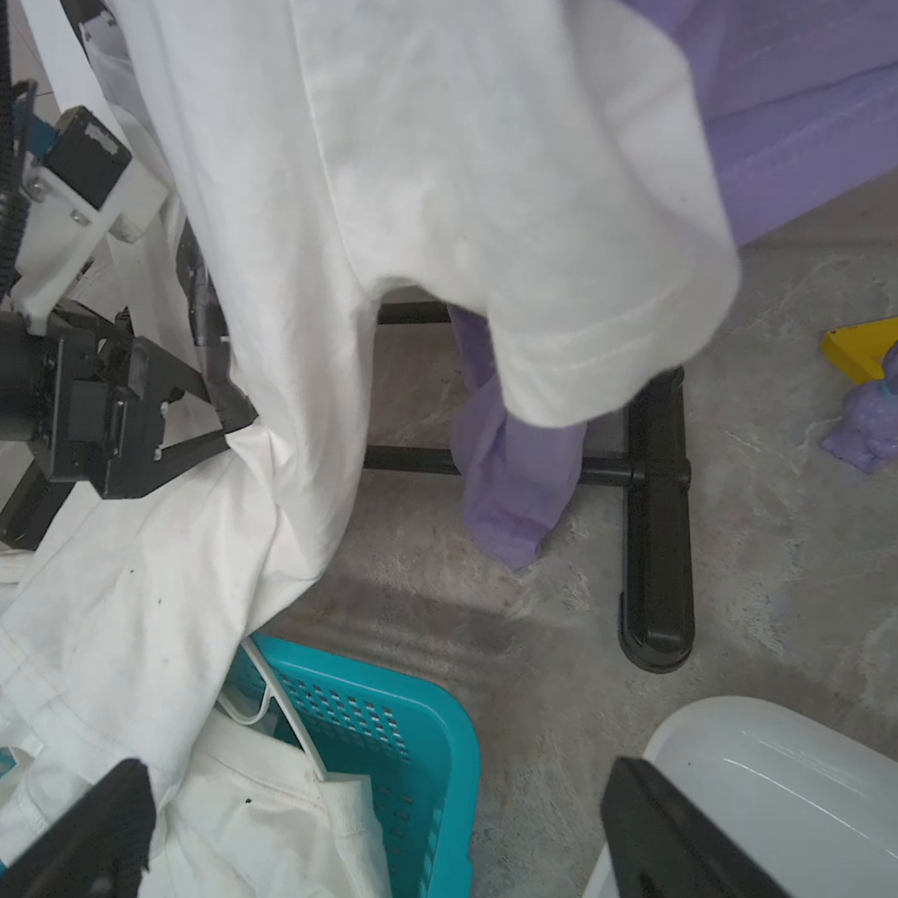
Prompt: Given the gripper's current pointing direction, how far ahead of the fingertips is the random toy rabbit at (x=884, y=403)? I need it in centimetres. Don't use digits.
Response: Twenty-five centimetres

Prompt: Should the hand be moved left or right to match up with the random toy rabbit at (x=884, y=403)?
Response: Right

